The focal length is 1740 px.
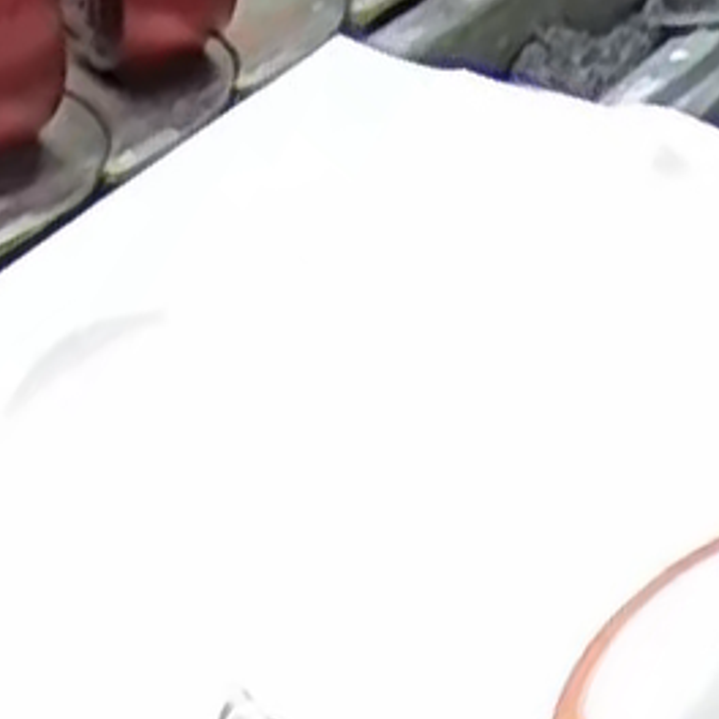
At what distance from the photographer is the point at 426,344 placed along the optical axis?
665mm

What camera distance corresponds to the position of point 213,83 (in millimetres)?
724

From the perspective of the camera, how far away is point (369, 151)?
701mm

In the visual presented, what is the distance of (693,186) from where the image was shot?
0.644m

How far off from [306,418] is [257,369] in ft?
0.087

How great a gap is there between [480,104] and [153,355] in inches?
7.36

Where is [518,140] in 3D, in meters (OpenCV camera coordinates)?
(0.063, -0.087, 0.689)

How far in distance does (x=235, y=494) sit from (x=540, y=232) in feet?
0.501

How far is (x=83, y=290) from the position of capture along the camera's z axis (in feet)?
2.026

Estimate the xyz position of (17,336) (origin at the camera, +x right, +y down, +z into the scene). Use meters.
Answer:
(-0.116, -0.008, 0.589)

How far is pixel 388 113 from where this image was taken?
716 millimetres

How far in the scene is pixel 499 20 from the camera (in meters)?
0.782

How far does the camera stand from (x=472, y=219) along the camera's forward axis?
0.675 meters

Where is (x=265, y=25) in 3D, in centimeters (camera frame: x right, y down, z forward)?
(-4.2, -14.7, 76.8)

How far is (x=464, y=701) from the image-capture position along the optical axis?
662 millimetres
